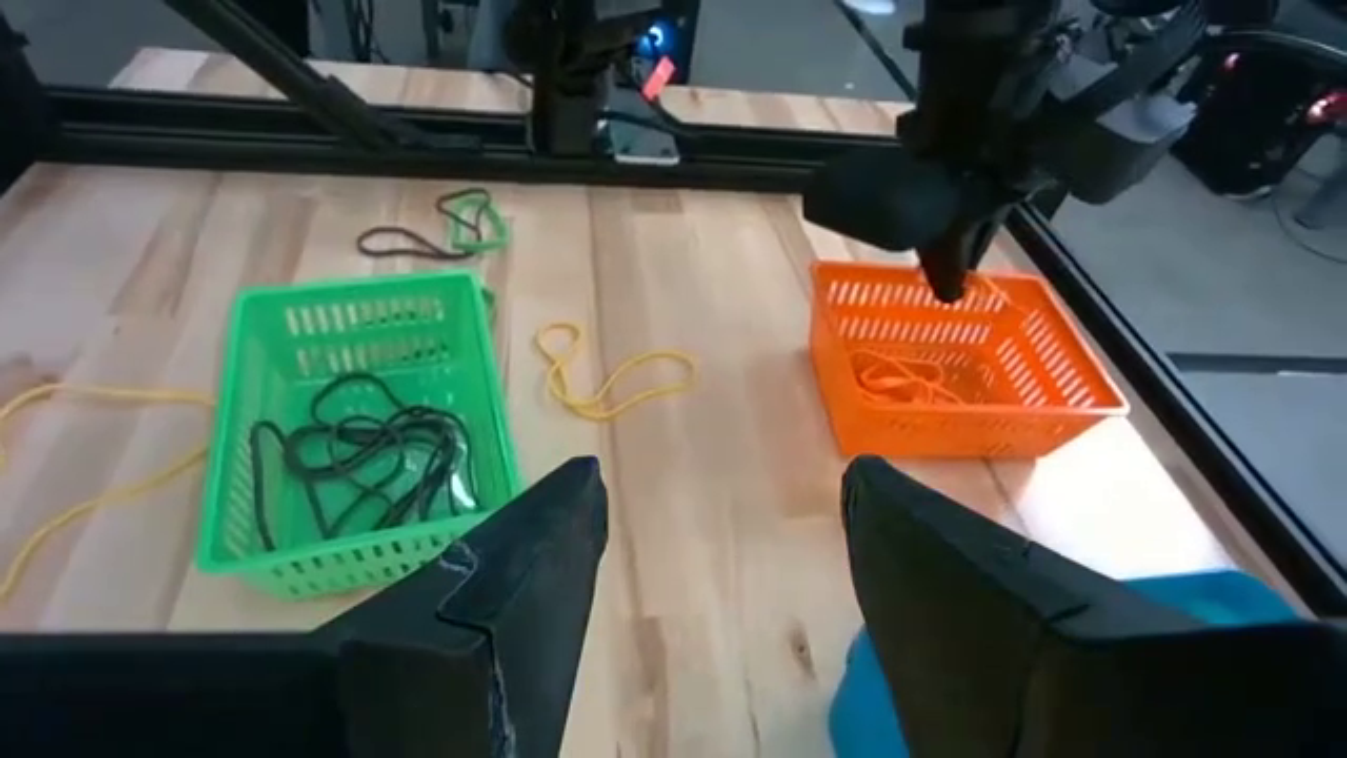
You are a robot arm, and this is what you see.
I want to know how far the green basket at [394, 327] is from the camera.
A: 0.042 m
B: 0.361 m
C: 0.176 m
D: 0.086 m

B: 0.361 m

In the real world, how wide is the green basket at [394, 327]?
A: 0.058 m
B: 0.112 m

B: 0.112 m

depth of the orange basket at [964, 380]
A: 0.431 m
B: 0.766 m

A: 0.431 m

